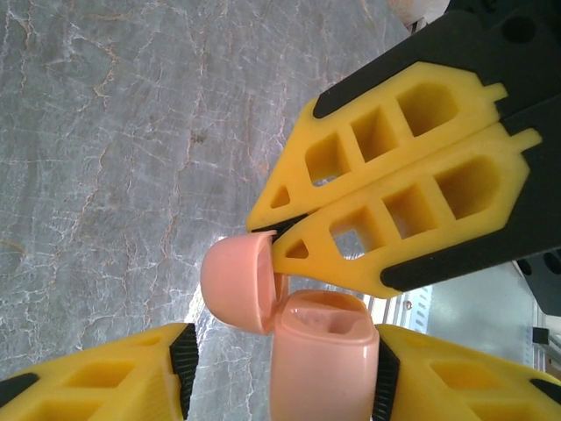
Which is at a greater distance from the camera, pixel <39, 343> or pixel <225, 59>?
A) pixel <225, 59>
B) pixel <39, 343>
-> A
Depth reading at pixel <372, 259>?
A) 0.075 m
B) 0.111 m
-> A
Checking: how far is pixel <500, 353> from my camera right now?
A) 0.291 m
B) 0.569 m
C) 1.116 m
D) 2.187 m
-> B
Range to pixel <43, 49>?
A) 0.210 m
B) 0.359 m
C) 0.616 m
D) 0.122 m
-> A
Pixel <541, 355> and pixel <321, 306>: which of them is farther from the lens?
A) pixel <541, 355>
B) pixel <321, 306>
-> A
